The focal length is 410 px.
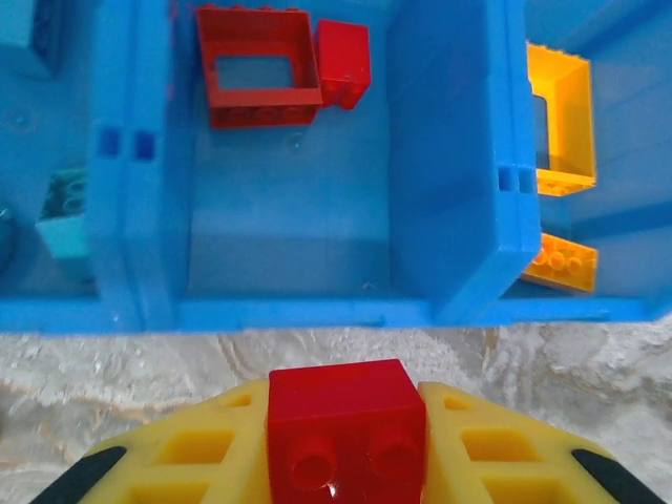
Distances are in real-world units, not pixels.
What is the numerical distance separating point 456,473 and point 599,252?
0.951 feet

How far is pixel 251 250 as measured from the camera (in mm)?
249

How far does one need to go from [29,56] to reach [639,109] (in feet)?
1.18

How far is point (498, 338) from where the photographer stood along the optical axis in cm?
29.4

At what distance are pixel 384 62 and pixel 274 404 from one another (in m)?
0.27

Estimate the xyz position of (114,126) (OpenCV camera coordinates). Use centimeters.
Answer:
(-7.4, -4.1, 13.3)

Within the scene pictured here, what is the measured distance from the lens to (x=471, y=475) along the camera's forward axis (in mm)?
56

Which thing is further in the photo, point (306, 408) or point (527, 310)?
point (527, 310)

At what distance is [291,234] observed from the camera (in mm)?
257

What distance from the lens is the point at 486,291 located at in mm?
195

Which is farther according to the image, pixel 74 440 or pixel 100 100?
pixel 74 440

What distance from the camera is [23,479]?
207 mm

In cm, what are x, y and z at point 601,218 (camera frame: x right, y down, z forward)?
(18.5, -2.4, 29.0)

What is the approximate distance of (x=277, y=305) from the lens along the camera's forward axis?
0.647ft

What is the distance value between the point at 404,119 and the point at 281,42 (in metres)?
0.09

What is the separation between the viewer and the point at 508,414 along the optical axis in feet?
0.24

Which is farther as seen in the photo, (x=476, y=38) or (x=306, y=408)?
(x=476, y=38)
